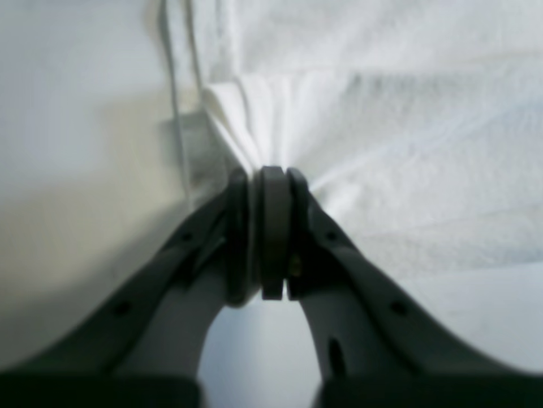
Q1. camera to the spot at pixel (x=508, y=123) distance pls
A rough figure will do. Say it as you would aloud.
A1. thirteen centimetres

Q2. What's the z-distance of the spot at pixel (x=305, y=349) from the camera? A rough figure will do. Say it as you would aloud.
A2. twelve centimetres

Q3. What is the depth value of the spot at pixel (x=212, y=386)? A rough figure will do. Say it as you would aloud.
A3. twelve centimetres

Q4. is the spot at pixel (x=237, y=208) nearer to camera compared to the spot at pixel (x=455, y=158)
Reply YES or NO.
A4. YES

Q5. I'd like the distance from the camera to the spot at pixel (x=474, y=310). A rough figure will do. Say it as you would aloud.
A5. thirteen centimetres

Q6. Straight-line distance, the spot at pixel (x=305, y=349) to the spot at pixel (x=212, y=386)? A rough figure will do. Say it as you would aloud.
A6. four centimetres

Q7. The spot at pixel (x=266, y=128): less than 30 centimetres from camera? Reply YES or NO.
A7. YES

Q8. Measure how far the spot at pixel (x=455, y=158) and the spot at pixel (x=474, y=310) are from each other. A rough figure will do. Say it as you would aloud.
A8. six centimetres

